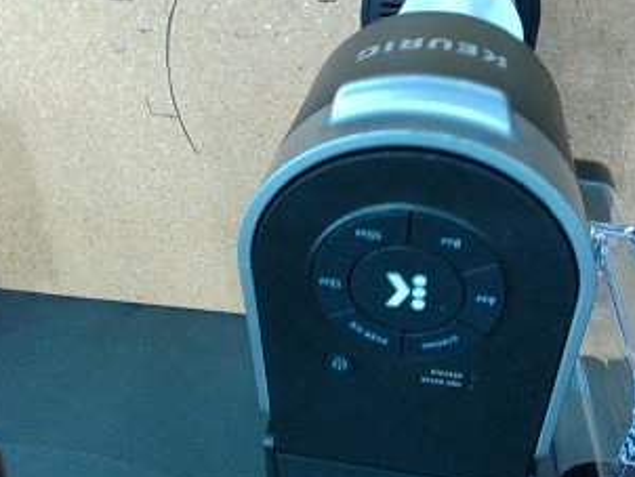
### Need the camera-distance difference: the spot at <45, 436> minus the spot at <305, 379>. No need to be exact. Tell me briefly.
About 32 centimetres.

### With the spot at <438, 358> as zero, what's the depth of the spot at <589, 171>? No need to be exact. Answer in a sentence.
The gap is 26 centimetres.

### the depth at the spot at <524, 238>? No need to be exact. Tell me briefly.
Roughly 20 centimetres.

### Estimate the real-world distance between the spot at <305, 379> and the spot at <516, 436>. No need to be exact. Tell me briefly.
Estimated: 9 centimetres.

